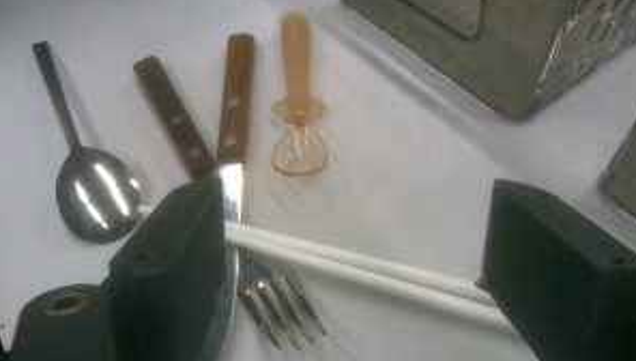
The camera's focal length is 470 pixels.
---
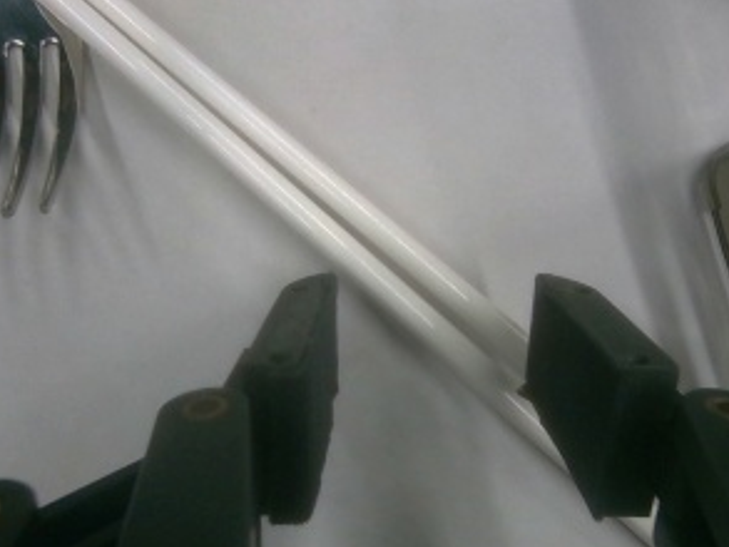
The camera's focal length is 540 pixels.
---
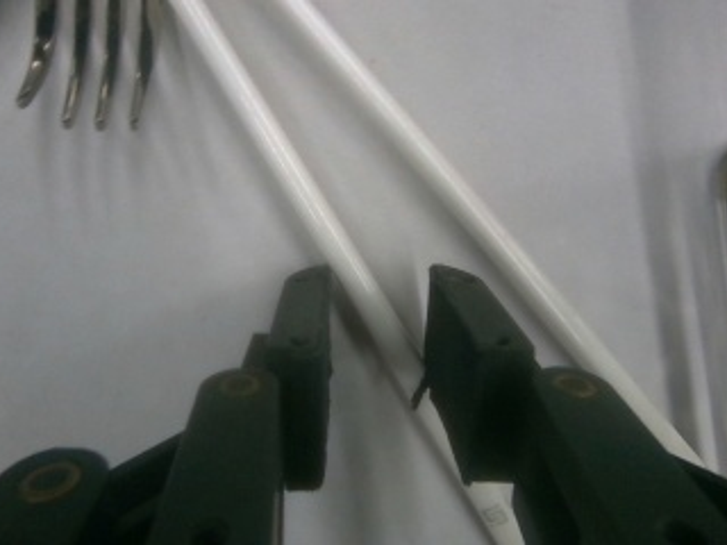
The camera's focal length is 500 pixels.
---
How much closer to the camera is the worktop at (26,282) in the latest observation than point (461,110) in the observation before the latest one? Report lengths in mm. 26
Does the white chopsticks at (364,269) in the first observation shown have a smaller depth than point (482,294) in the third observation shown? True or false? false
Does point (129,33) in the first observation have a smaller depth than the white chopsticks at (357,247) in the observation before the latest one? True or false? false
